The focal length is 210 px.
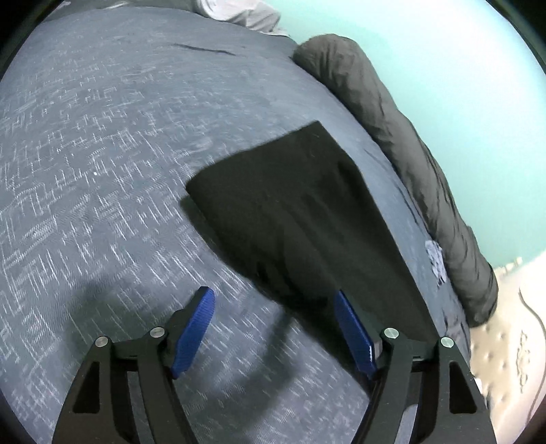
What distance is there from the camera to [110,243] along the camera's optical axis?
0.10 meters

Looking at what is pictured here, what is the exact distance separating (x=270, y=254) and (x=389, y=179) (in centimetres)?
61.2

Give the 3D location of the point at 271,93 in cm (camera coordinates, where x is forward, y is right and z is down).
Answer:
(33.2, -0.5, -26.2)

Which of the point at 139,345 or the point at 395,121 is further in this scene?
the point at 395,121

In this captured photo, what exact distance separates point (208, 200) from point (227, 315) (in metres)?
0.07

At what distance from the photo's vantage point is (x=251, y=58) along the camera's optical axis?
378 millimetres

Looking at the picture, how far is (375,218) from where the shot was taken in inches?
9.38

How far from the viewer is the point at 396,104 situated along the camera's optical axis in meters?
0.77

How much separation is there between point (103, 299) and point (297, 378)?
14.9 cm

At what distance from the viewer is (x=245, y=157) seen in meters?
0.14

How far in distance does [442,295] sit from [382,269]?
0.67m

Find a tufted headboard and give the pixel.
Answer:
(505, 342)

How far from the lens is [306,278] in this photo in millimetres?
133

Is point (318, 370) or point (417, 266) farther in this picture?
point (417, 266)

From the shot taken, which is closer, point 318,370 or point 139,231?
point 139,231

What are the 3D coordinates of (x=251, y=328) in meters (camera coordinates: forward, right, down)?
(0.135, -0.016, 0.067)

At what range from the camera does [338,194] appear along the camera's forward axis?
0.21 metres

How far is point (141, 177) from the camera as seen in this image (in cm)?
12.2

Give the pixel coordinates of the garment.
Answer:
[307, 219]
